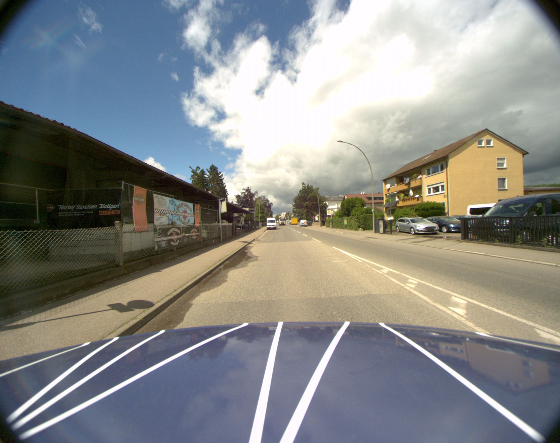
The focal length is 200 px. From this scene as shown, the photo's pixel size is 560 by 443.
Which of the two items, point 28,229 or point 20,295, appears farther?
point 28,229

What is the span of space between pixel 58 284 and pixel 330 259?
8372 millimetres

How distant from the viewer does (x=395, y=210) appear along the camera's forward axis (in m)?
39.2

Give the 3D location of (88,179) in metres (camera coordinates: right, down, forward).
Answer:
(-9.92, -2.24, 10.11)

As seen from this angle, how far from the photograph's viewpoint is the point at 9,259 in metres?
7.05

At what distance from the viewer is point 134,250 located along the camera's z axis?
7583 mm

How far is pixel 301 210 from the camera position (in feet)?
185

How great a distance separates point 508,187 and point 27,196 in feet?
142

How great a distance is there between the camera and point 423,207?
25.8 metres

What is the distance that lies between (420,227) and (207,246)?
54.5 ft

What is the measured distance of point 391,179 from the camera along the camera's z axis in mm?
37604

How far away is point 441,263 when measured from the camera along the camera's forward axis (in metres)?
7.19

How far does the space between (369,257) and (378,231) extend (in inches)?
526

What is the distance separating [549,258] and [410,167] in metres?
31.0

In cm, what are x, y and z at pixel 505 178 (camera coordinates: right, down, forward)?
(2893, -581, 2535)

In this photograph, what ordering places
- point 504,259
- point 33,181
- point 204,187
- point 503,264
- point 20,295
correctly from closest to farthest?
point 20,295 < point 503,264 < point 504,259 < point 33,181 < point 204,187

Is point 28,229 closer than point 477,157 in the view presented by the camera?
Yes

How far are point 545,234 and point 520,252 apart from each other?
116 centimetres

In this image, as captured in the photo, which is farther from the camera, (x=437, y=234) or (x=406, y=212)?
(x=406, y=212)

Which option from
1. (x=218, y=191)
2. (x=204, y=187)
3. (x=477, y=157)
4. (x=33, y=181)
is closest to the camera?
(x=33, y=181)

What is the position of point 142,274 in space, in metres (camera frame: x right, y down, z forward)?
(-4.40, 1.61, 6.26)

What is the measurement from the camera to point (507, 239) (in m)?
9.21

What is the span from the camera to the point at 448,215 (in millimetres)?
25540
